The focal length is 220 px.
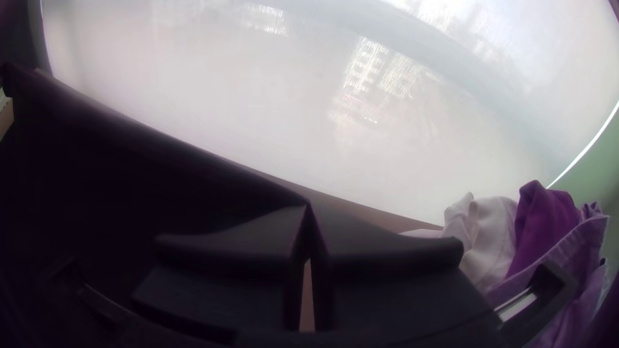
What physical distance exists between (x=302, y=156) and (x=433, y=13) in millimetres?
255

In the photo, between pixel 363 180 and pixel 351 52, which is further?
pixel 363 180

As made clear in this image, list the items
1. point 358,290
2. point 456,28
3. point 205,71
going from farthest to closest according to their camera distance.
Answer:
point 205,71
point 456,28
point 358,290

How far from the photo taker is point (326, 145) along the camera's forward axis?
0.321 metres

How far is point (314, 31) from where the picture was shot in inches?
9.68

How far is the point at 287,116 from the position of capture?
326 millimetres

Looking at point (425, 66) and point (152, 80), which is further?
point (152, 80)

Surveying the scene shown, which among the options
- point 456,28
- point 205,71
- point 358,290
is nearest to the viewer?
point 358,290

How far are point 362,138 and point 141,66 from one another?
0.408 m

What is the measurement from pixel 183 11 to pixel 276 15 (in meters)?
0.147

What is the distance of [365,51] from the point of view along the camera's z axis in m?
0.254

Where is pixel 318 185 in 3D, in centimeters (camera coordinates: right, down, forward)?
(1.0, 4.7, 27.4)

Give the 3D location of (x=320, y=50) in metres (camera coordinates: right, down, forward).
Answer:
(0.013, -0.123, 0.262)

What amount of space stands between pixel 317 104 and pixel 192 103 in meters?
0.189

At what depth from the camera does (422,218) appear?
0.289 meters

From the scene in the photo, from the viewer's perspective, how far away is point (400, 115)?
0.306 metres

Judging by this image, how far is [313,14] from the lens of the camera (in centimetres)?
23.1

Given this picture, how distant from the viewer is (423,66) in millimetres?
249

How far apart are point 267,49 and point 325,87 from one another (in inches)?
3.74

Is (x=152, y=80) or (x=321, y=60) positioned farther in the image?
(x=152, y=80)

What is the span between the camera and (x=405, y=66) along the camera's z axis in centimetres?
25.6

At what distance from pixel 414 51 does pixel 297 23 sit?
0.151m

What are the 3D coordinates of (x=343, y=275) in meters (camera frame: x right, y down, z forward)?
(0.006, 0.024, 0.037)
